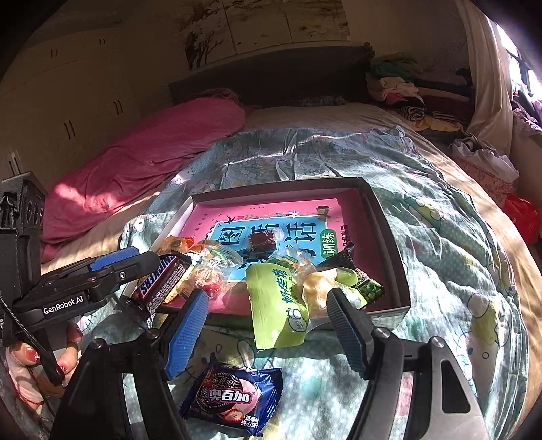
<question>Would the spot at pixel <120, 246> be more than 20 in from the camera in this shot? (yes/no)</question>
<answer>no</answer>
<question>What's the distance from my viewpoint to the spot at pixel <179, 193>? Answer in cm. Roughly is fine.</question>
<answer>That's 46 cm.</answer>
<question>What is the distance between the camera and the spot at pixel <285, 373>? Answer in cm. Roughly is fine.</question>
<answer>Around 15 cm.</answer>
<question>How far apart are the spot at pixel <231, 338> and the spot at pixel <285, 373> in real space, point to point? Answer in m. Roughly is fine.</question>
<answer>Roughly 0.06 m in a straight line.</answer>
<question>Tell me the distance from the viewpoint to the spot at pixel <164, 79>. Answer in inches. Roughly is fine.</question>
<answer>The depth is 69 in.</answer>
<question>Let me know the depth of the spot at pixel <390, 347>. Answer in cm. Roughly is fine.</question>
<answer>Roughly 6 cm from the viewpoint.</answer>
